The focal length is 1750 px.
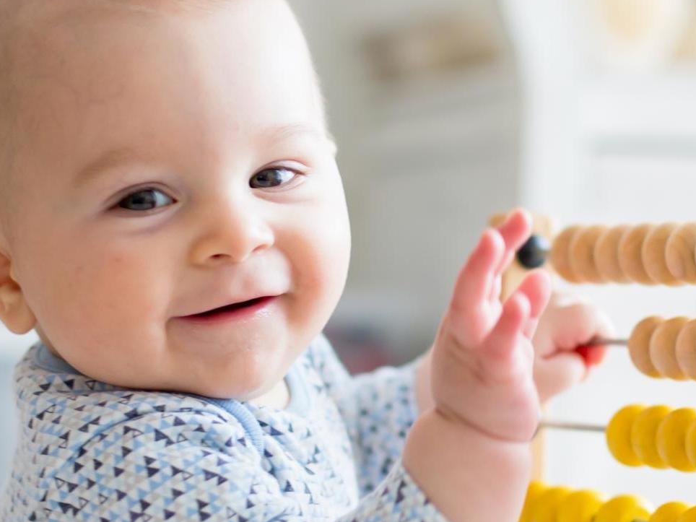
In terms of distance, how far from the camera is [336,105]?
216cm

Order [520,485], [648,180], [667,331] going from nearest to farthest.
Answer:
1. [520,485]
2. [667,331]
3. [648,180]

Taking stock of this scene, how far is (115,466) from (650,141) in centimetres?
101

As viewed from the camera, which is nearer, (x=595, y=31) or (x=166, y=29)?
(x=166, y=29)

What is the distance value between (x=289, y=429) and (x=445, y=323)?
157mm

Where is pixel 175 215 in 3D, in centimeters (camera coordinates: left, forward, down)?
(7, 73, -2)

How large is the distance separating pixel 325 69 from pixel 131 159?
145 centimetres

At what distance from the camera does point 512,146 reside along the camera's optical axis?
1.63m

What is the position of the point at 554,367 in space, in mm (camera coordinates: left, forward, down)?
(-104, 878, 54)

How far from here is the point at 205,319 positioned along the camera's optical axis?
74cm

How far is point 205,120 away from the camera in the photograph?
0.73 m

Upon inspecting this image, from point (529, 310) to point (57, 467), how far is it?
218 millimetres

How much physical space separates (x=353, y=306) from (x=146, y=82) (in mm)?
1100

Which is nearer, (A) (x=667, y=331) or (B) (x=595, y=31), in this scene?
(A) (x=667, y=331)

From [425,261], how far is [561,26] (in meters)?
0.36

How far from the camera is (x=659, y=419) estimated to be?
0.87m

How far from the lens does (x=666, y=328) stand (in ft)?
2.81

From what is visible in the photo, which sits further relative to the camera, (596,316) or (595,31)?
(595,31)

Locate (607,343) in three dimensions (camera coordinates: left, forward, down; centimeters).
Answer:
(-13, 90, 4)

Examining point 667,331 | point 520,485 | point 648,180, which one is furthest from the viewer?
point 648,180

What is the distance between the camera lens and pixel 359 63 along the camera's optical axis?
2.16m

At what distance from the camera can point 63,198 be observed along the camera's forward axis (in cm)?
73

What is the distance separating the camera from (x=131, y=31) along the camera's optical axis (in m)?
0.73
